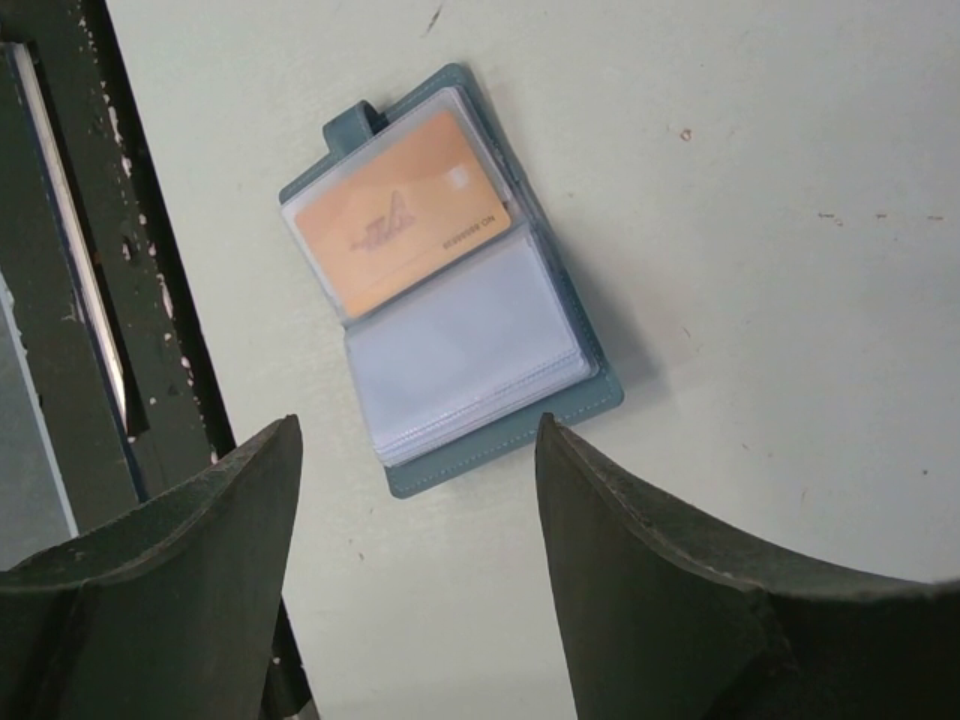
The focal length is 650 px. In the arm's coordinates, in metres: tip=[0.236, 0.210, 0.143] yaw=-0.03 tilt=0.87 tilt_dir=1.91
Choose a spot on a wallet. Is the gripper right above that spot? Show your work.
Wallet: at (419, 225)
Going straight down, the gripper lands at: (520, 381)
Error right in the picture: about -0.051 m
Error up in the picture: about 0.061 m
Picture right, in the arm's axes = (cos(yaw), sin(yaw)) = (cos(-0.03), sin(-0.03)) = (1.000, -0.030)
Picture up, in the arm's axes = (-sin(yaw), cos(yaw)) = (0.030, 1.000)
Move = error right * picture right + error up * picture up = -0.051 * (1.000, -0.030) + 0.061 * (0.030, 1.000) = (-0.049, 0.063) m
Target = tip + move = (0.236, 0.210) + (-0.049, 0.063) = (0.187, 0.273) m
Length of the move = sqrt((-0.049)^2 + 0.063^2) = 0.080 m
Lined up (within 0.02 m)? 0.080 >= 0.02, so no
